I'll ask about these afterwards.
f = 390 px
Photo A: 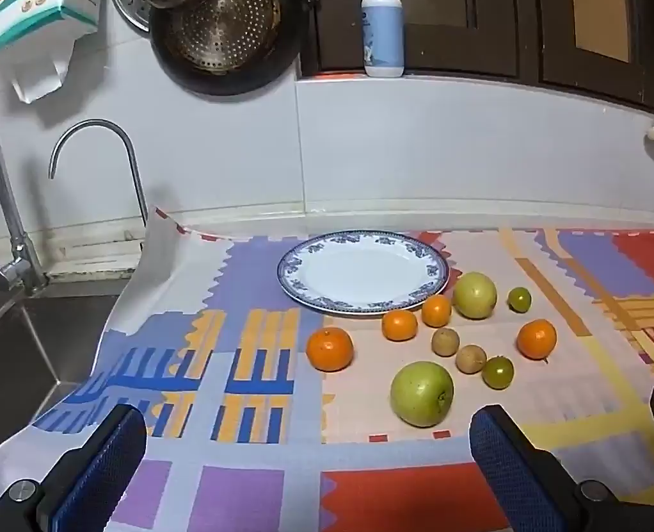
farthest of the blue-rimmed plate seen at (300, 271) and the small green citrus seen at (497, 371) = The blue-rimmed plate.
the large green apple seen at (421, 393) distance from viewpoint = 27 cm.
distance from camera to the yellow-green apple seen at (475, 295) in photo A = 39 cm.
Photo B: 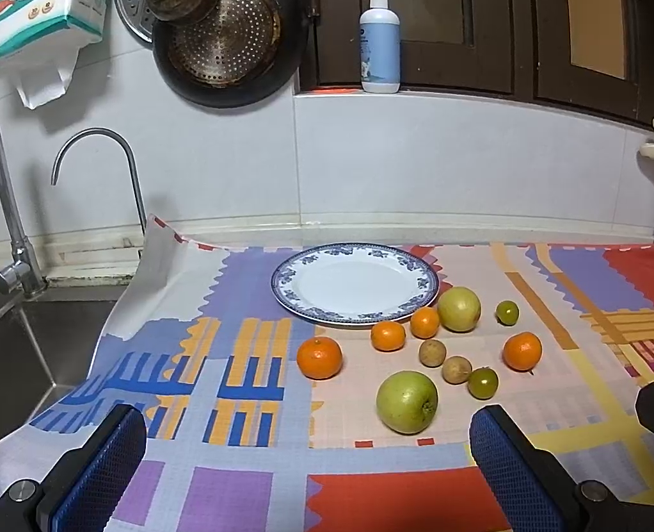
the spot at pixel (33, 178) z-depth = 58 cm.
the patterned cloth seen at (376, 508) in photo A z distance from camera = 22 cm.
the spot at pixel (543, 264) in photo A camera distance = 52 cm.
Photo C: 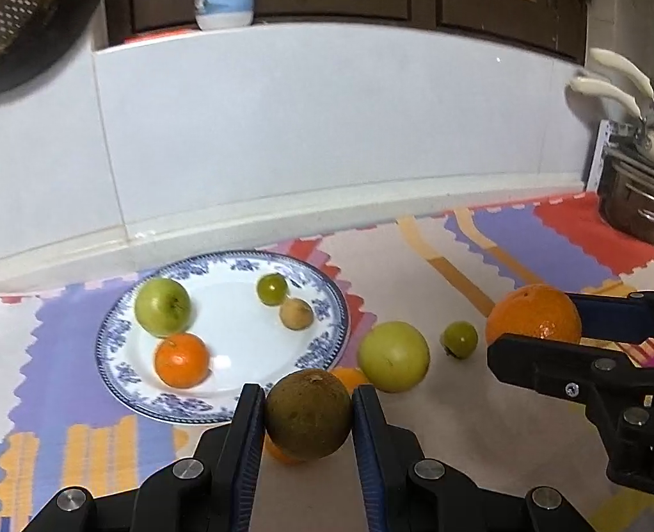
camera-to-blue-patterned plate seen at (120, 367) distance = 27 cm.
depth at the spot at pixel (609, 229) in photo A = 59 cm.
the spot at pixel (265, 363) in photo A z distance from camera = 36 cm.
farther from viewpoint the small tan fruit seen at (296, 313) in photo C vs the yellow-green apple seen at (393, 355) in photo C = The small tan fruit.
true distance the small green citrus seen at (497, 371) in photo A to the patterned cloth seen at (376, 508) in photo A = 16 cm.
